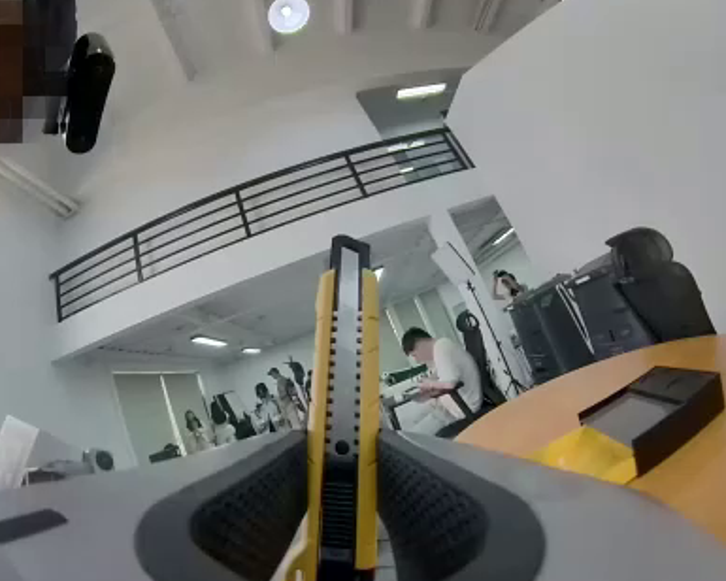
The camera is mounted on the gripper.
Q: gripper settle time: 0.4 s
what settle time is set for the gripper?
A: 0.4 s
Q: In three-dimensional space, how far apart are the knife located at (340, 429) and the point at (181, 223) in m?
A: 4.06 meters
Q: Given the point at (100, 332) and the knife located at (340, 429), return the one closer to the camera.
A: the knife located at (340, 429)
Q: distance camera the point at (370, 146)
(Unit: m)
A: 3.77 meters
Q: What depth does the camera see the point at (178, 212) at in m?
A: 3.28 meters
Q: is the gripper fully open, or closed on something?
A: closed on a yellow cutter
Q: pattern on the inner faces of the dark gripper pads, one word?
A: textured
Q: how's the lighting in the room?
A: bright, with ceiling lights on
